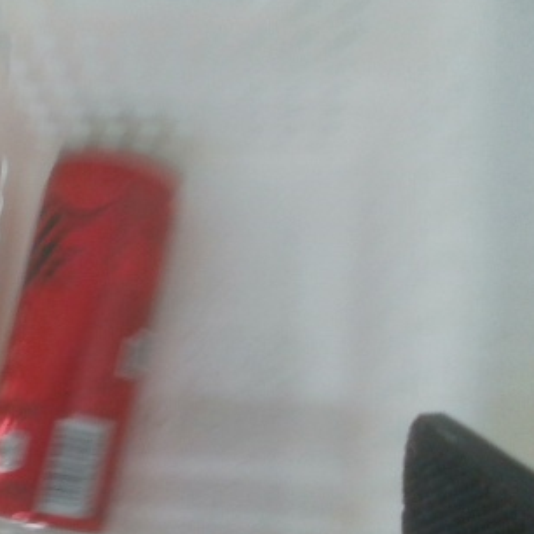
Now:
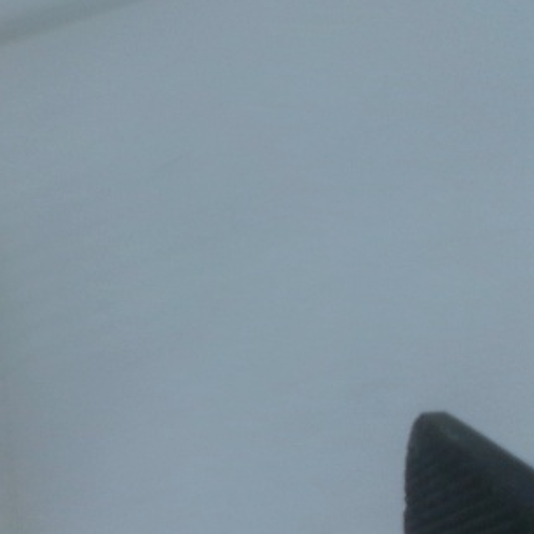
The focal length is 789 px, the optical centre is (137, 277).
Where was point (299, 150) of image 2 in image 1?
out of view
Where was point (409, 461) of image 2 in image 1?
on the gripper
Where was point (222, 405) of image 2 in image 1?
out of view
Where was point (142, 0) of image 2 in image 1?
out of view
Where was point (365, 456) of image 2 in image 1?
out of view
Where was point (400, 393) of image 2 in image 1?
out of view
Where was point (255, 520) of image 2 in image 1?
out of view
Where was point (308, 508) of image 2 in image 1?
out of view
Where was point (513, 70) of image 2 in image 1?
out of view
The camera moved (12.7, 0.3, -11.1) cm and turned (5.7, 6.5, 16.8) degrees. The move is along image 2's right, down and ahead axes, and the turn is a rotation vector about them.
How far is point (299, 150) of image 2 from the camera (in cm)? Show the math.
In image 1: out of view, so can't triangulate
Estimated depth ~ 46.0 cm
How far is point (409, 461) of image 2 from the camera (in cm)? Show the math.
In image 1: it moves with the camera, so can't triangulate
Estimated depth ~ 11.7 cm
